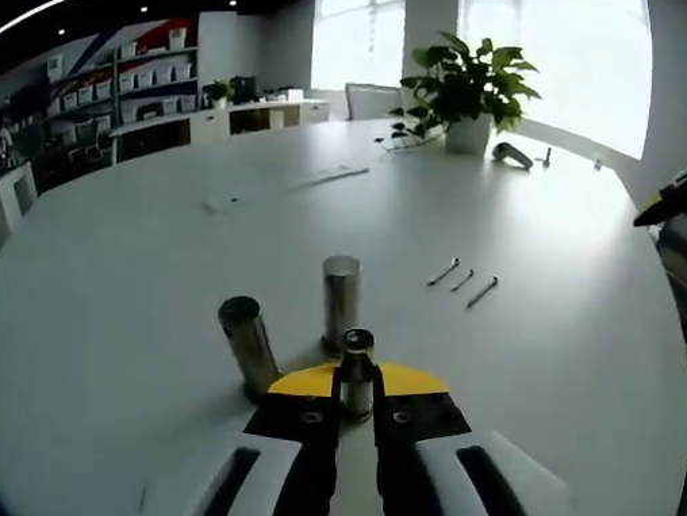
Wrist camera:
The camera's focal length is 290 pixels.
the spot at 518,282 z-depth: 24 centimeters
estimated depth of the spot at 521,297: 22 centimeters
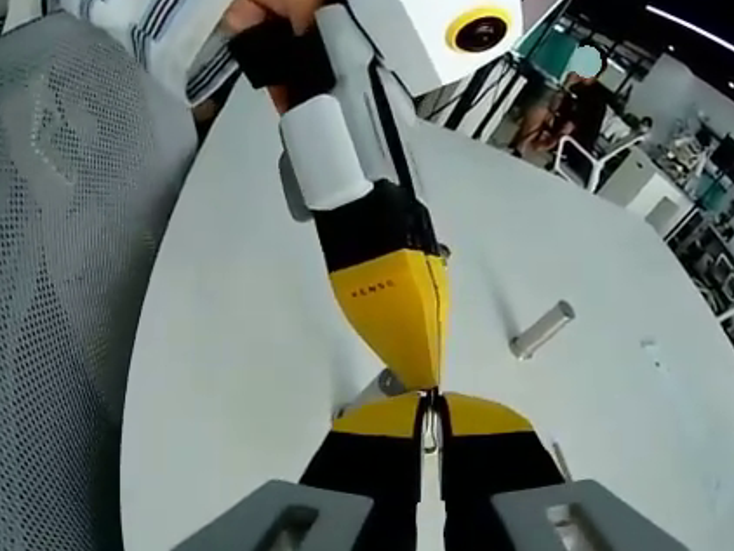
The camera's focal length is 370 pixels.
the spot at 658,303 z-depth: 53 centimeters
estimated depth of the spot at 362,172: 10 centimeters
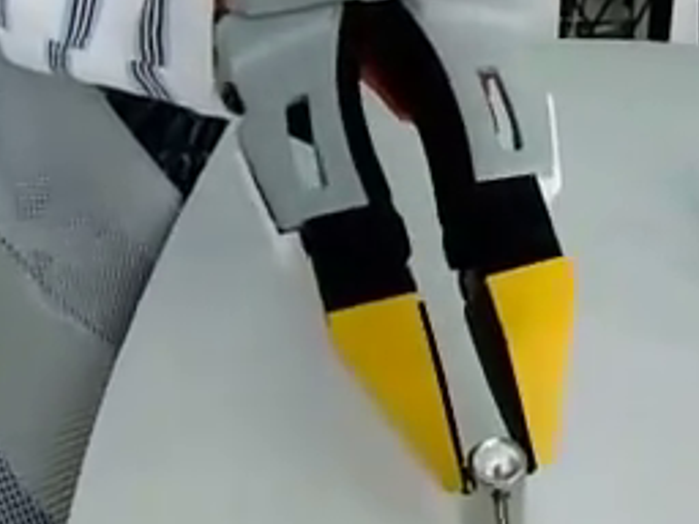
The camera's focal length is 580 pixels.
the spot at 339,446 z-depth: 20 centimeters
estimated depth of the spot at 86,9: 20 centimeters
